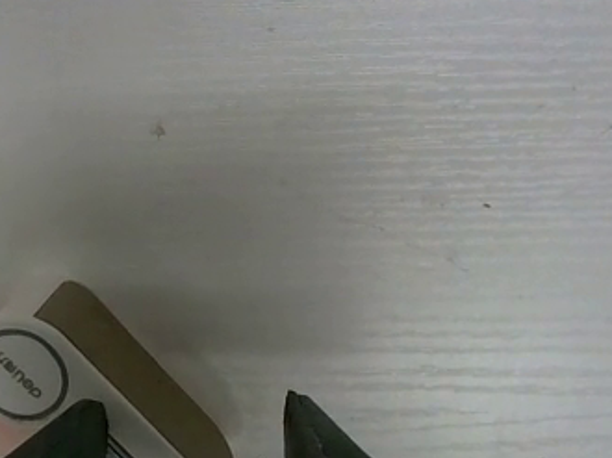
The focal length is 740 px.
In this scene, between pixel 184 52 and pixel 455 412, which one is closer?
pixel 184 52

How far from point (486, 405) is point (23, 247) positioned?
11.6 cm

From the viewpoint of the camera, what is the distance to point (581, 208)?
0.17m

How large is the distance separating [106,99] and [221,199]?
0.107ft

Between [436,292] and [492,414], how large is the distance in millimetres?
35

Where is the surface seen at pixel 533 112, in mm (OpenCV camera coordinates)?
(47, -24, 162)

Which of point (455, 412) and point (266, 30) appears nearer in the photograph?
point (266, 30)

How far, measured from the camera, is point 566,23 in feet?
0.52

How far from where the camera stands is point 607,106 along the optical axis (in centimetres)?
16.2

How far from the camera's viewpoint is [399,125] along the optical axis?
161 mm

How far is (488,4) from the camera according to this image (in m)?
0.16

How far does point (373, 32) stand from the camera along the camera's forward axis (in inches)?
6.16

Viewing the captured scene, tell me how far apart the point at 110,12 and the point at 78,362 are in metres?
0.07

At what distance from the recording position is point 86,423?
0.413 ft

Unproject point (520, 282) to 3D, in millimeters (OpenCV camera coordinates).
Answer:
(48, 12, 171)

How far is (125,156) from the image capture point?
16.1 centimetres

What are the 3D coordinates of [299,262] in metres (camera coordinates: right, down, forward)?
(-0.002, 0.008, 0.168)

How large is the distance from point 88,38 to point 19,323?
0.201 feet

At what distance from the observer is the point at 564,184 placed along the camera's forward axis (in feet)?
0.55

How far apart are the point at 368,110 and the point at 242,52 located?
0.095ft
